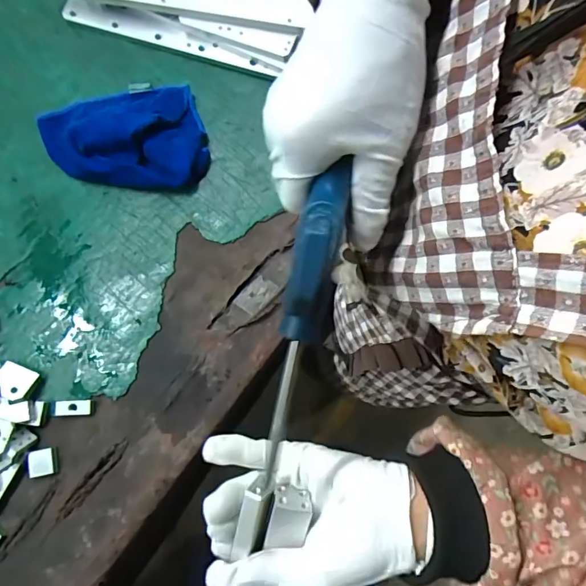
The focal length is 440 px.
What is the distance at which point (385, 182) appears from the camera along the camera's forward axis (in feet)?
0.721

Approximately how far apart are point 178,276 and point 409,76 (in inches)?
14.47

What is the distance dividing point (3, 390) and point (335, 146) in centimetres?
44.6

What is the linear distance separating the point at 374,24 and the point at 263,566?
303 mm

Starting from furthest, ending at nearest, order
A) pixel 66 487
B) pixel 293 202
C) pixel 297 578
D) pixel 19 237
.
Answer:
pixel 19 237 → pixel 66 487 → pixel 297 578 → pixel 293 202

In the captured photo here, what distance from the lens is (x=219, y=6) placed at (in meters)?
0.533

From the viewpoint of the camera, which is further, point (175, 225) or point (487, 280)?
point (175, 225)

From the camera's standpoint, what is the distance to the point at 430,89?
0.217m

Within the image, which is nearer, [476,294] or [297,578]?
[476,294]

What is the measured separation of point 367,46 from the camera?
19.7cm

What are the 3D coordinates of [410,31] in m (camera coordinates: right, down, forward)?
(0.052, -0.117, 0.197)

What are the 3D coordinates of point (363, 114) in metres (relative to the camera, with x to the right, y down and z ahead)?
(0.033, -0.082, 0.202)

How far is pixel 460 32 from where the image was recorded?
0.671ft

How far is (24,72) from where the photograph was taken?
551 mm

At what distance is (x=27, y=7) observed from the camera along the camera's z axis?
1.887ft

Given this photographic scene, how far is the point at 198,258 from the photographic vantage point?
0.513 metres

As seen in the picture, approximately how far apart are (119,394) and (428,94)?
42.5cm

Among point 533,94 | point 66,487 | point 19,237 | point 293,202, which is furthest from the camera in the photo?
point 19,237

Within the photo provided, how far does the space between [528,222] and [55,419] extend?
489 millimetres

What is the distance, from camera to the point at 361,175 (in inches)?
8.57

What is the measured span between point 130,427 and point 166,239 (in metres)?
0.214

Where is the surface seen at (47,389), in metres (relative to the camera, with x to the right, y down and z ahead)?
(-0.268, 0.106, 0.482)

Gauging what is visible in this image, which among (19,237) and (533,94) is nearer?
(533,94)
